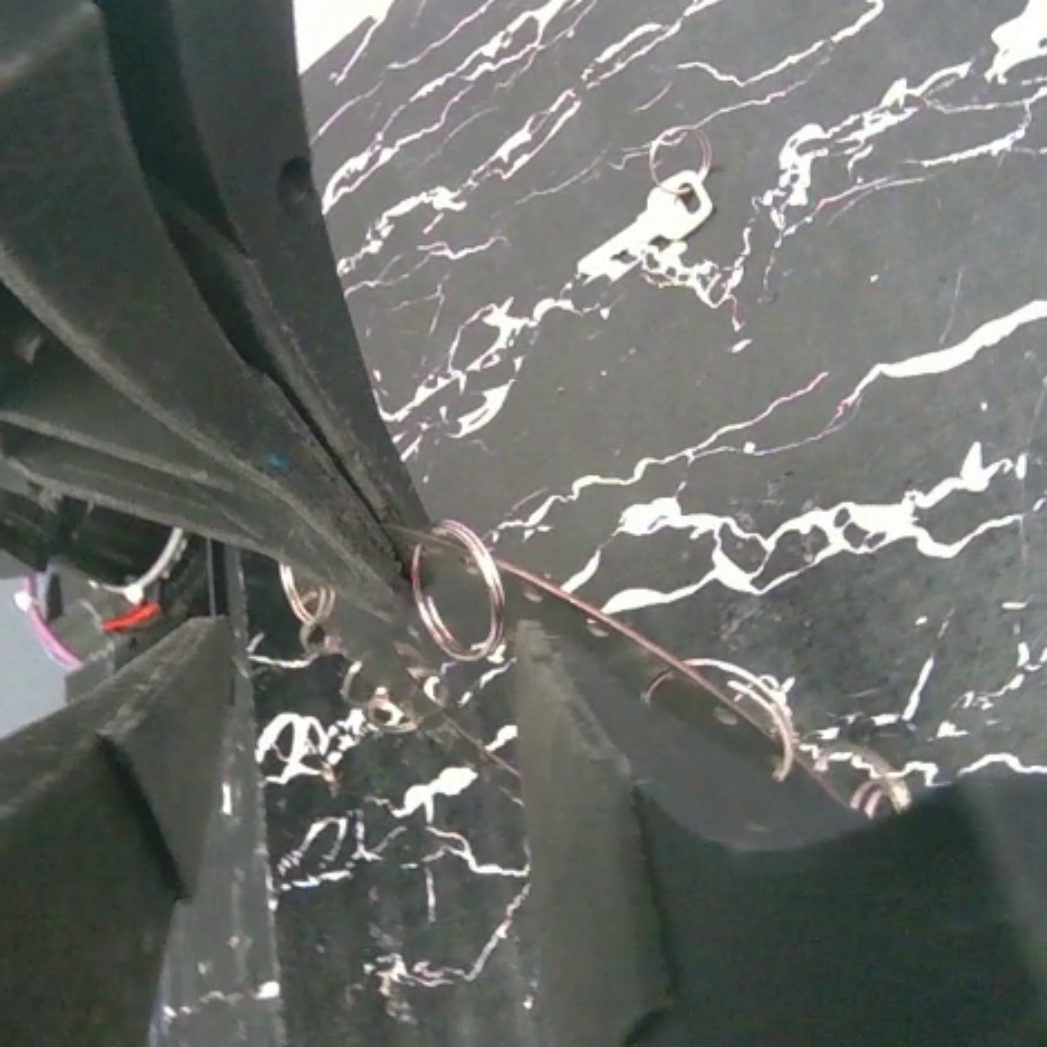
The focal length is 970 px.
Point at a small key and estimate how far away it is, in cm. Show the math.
Position in the image: (675, 213)
Edges: (588, 278), (701, 188)
Span in pixels = sqrt((701 - 588)^2 + (278 - 188)^2) = 144 px
True span ≈ 5.1 cm
Depth = focal length * true span / span in pixels = 970 * 5.1 / 144 = 34.4 cm
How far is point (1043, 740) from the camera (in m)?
0.231
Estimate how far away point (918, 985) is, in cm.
3.7
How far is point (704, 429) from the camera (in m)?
0.315
